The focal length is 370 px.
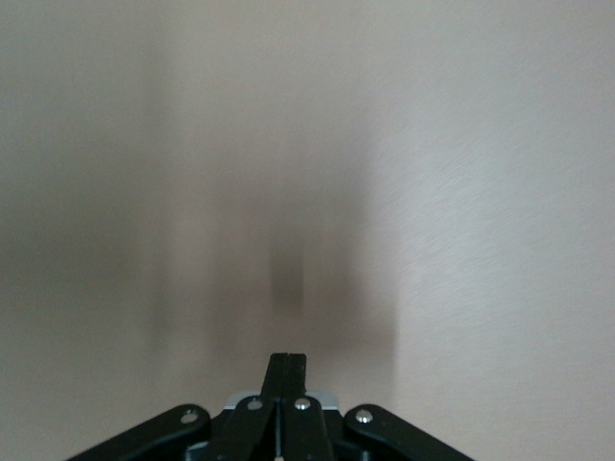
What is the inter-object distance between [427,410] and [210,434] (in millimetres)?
79

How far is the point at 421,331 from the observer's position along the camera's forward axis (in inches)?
5.29

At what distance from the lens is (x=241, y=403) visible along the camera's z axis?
4.44 inches

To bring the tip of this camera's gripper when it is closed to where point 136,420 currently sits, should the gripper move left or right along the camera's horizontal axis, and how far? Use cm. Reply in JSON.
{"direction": "left", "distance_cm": 6.0}

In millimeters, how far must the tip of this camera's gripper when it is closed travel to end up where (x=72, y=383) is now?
88

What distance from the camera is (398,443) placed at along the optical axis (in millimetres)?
97

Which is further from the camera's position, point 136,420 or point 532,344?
point 136,420

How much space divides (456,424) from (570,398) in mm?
40

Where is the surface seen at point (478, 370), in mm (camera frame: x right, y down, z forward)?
(60, 49, 132)

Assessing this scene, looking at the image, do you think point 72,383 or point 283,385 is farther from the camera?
point 72,383

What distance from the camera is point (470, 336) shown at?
132mm

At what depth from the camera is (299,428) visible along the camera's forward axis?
0.327ft

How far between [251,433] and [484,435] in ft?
0.29

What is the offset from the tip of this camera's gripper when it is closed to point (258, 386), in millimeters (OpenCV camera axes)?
(-10, -3, -20)

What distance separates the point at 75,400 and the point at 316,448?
117 mm

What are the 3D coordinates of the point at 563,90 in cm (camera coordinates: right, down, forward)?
(8.4, -4.8, 12.3)

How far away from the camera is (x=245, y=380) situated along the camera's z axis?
0.14m

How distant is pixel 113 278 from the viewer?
14.9cm

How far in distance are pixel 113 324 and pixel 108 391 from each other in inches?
1.10

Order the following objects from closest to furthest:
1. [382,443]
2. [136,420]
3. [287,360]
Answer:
[382,443], [287,360], [136,420]

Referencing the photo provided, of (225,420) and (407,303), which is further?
(407,303)

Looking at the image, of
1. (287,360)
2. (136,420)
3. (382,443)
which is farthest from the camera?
(136,420)

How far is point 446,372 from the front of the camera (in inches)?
5.27

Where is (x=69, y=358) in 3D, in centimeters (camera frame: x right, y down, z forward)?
(-9.8, 5.1, 15.1)

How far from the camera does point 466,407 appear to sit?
134mm
